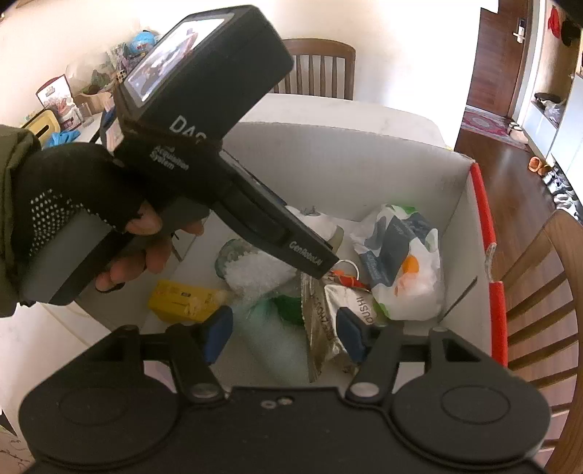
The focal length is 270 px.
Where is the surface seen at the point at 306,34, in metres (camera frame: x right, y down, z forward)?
(0.086, -0.919, 0.893)

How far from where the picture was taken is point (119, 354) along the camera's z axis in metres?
0.070

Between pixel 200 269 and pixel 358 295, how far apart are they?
0.537 ft

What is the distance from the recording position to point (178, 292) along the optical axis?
8.69 inches

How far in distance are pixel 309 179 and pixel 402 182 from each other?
0.306ft

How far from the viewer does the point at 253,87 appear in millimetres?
93

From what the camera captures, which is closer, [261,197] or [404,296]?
[261,197]

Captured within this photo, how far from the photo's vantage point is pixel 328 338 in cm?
17.4

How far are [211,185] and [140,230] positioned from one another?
3.8 cm

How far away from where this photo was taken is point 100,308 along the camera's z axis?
0.175 meters

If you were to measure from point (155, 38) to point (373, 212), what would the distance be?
147.2cm

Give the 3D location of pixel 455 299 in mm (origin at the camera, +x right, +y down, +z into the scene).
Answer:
(133, 40, 182)

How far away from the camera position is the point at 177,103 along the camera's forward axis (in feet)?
0.266

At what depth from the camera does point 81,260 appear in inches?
4.04

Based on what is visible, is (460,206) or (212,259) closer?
(460,206)

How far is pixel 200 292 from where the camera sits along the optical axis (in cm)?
21.9

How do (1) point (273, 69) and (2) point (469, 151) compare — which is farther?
(2) point (469, 151)

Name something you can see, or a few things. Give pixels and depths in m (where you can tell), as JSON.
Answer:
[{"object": "pale blue tape dispenser", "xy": [276, 335], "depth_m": 0.221}, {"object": "box", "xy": [364, 160], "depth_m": 0.229}, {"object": "silver snack bag", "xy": [331, 321]}, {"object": "plush", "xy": [317, 224]}, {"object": "yellow packet", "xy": [181, 301], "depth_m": 0.215}]
